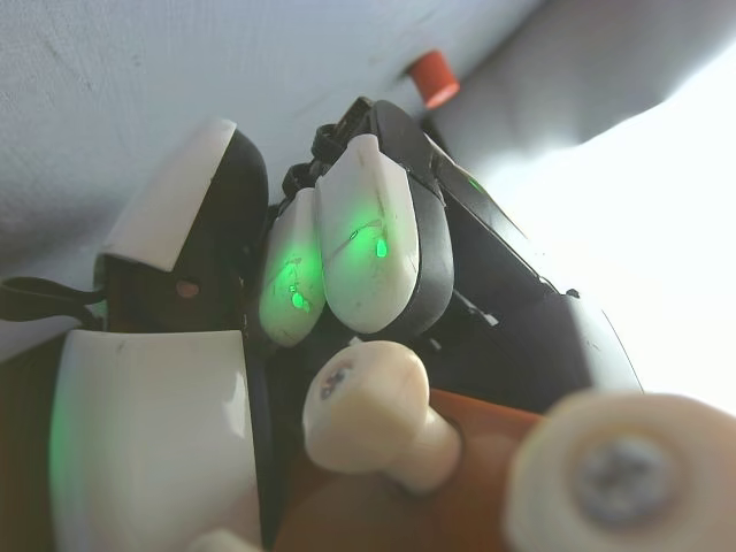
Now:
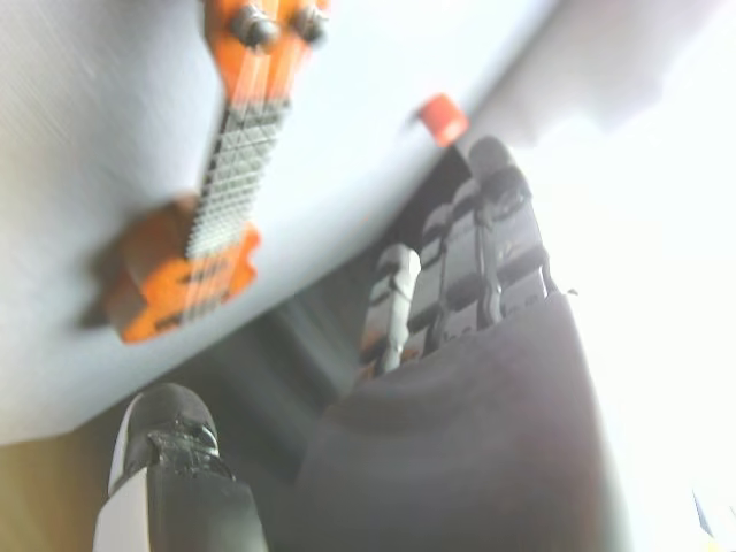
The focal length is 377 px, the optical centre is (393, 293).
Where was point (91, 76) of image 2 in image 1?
out of view
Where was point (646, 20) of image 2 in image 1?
[648, 16]
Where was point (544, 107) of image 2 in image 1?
[531, 89]
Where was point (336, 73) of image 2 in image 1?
out of view
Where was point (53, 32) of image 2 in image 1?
out of view
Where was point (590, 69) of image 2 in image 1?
[584, 57]
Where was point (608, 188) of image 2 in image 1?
[577, 182]
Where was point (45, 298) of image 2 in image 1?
out of view
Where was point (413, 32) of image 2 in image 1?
out of view
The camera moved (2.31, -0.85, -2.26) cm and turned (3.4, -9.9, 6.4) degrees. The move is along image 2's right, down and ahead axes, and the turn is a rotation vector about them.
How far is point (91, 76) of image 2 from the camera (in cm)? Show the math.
In image 1: out of view, so can't triangulate
Estimated depth ≈ 12.3 cm
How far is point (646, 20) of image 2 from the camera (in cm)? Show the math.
In image 1: (648, 16)
Lens distortion: small
Without the rotation = (648, 16) rotated by (-3.4, 9.9, -6.4) degrees = (704, -18)
Disparity in x = 704 − 646 = 58 px
Pixels from centre = 704 − 393 = 311 px
Depth = (focal length × move right − pixels from centre × move ahead) / disparity = (377 × 2.31 − 311 × (-2.26)) / 58 = (870.87 − (-702.86)) / 58 = 1573.73 / 58 = 27.1 cm
